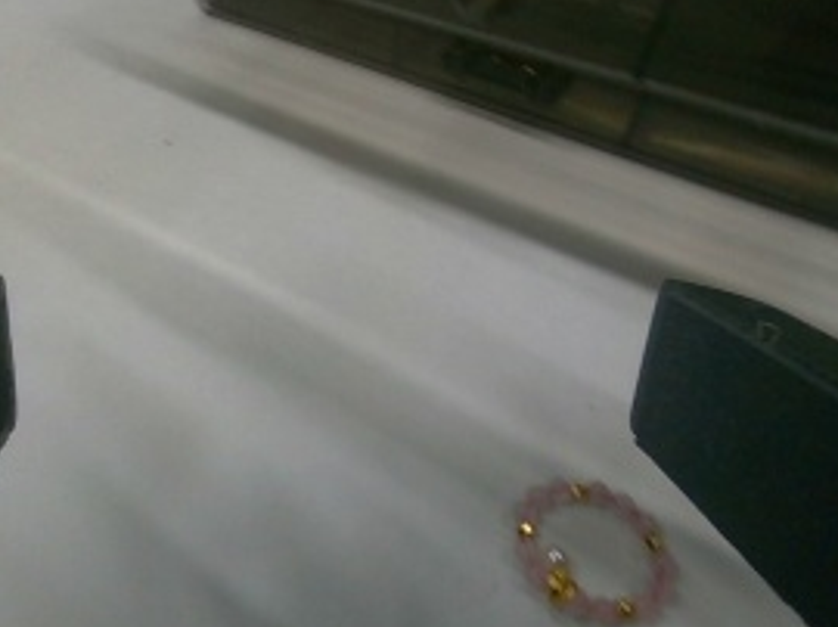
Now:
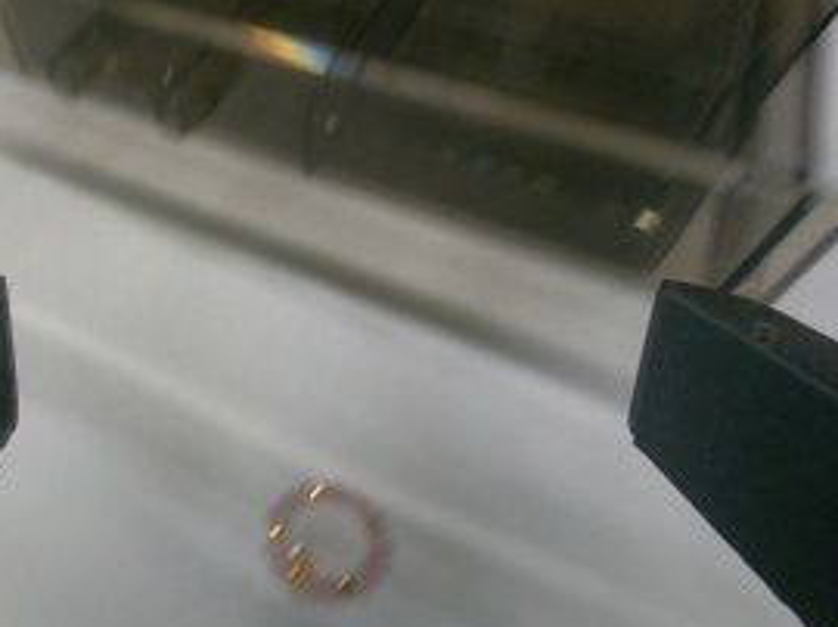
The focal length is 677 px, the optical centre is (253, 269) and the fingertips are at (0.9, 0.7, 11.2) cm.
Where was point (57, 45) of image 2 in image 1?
out of view
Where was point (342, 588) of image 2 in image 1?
[624, 612]
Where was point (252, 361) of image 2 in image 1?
[478, 331]
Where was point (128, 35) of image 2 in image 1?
out of view
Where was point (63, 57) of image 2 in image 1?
out of view
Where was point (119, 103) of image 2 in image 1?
out of view
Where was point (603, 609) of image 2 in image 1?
out of view
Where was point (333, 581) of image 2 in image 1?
[611, 603]
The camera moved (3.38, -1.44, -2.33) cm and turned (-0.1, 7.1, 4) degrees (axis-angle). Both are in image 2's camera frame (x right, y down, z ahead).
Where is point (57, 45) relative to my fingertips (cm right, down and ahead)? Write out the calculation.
Match in image 1: out of view, so can't triangulate
Depth ≈ 14.1 cm
Right of the camera = (x - centre x) · depth / focal length = (57 - 253) · 14.1 / 677 = -4.1 cm
Down from the camera = (y - centre y) · depth / focal length = (45 - 269) · 14.1 / 677 = -4.7 cm
Offset = (right, down, depth) - fingertips = (-4.1, -4.7, 14.1) - (0.9, 0.7, 11.2) = (-5.0, -5.4, 2.9) cm
If I closed now, would that point be between the fingertips? no
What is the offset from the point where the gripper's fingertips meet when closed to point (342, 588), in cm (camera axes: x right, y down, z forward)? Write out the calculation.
Match in image 1: (624, 612)
Lens distortion: small
With the camera's turn undone = (624, 612) rotated by (0.1, -7.1, -4) degrees = (542, 568)
Shift in x = 542 - 342 = 200 px
Pixels from centre = 542 - 253 = 289 px
Depth = (focal length · move right - pixels from centre · move ahead) / shift = (677 · 3.38 - 289 · (-2.33)) / 200 = (2288.26 - (-673.37)) / 200 = 2961.63 / 200 = 14.8 cm
Right of the camera = (x - centre x) · depth / focal length = (342 - 253) · 14.8 / 677 = 1.9 cm
Down from the camera = (y - centre y) · depth / focal length = (588 - 269) · 14.8 / 677 = 7.0 cm
Offset = (right, down, depth) - fingertips = (1.9, 7.0, 14.8) - (0.9, 0.7, 11.2) = (1.0, 6.3, 3.6) cm
If I closed now, would that point be between the fingertips? no
